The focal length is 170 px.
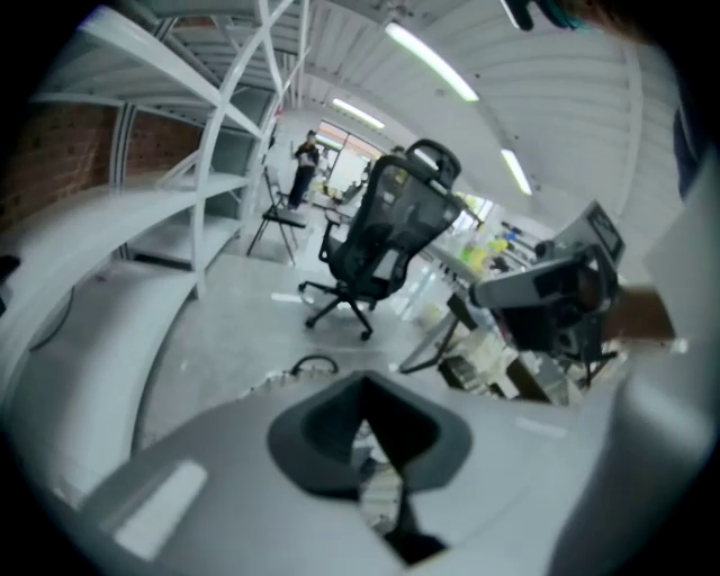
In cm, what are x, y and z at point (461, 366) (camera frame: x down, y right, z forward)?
(39.2, 50.1, 74.0)

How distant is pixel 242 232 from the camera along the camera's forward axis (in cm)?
153.7

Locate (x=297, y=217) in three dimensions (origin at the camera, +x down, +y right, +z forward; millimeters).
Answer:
(-667, -606, 1468)

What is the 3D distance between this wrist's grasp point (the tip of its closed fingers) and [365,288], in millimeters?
781

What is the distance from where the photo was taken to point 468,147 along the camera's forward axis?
8.367 ft

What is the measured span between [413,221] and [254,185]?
1.595m

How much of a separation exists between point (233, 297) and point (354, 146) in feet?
17.781

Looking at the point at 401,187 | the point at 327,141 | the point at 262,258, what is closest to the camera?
the point at 401,187

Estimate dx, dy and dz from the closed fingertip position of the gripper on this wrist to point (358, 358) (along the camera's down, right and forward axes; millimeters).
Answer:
(368, -31, 869)

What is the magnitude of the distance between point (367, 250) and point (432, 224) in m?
0.359

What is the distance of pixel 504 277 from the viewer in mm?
118

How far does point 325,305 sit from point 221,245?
35.84 inches

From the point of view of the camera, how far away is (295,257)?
167.2 centimetres

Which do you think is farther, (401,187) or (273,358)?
(273,358)

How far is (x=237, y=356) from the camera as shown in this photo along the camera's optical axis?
0.656 meters

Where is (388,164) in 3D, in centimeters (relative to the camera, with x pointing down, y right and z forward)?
(-47.3, 10.1, 55.9)

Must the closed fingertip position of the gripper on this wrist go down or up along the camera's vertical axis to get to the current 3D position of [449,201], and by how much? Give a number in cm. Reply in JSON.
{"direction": "up", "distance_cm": 45.2}

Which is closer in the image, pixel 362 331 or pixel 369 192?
pixel 369 192

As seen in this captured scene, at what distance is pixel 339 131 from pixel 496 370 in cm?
590.3

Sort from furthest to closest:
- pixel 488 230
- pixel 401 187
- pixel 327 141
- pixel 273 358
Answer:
pixel 327 141 → pixel 488 230 → pixel 273 358 → pixel 401 187

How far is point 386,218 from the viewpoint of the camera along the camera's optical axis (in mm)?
753

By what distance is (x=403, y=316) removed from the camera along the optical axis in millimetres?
1640

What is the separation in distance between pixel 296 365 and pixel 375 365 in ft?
2.379

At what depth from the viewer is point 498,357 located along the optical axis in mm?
404

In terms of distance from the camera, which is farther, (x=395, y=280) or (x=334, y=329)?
(x=334, y=329)

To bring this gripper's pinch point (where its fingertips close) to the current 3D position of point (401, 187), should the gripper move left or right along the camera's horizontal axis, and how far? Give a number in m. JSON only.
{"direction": "right", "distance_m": 0.152}

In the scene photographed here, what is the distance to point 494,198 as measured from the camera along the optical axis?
12.299 feet
